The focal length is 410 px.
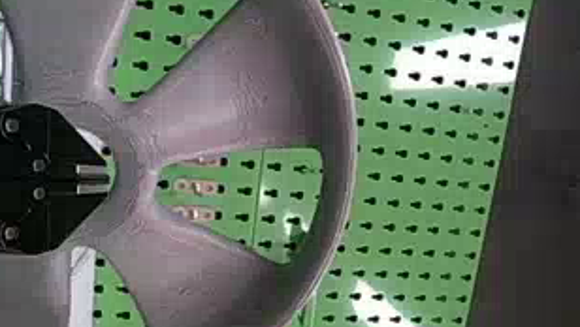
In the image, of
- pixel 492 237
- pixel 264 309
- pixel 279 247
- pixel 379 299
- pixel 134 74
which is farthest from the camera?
pixel 492 237

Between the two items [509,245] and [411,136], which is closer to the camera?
[411,136]

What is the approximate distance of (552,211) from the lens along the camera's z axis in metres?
0.99

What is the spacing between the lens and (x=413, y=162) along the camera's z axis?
81.5cm

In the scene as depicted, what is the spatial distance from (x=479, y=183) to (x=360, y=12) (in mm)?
424

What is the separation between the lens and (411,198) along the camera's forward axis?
32.45 inches

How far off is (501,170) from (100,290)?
2.882ft

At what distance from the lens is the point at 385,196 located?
0.81 meters

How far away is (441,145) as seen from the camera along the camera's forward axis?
2.704ft

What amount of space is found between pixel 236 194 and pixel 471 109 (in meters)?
0.49

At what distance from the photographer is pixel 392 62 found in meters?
0.78

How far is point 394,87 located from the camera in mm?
784

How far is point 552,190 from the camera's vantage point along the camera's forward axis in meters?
0.98

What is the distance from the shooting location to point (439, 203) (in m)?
0.84

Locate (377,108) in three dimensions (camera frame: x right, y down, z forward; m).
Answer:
(0.165, -0.104, 0.782)

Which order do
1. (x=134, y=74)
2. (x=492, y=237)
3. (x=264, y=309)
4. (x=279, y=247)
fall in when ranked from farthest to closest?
(x=492, y=237) > (x=279, y=247) > (x=134, y=74) > (x=264, y=309)

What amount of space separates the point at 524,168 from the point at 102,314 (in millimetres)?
948

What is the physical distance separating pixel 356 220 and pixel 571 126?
1.889 feet

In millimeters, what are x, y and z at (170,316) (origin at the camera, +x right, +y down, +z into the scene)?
(-75, 96, 247)

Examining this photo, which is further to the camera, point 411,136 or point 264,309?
point 411,136

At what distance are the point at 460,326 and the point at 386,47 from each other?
61.7 centimetres

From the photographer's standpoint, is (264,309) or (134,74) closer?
(264,309)

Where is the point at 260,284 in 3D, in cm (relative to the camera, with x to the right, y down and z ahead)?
(-1.8, 7.6, 25.0)
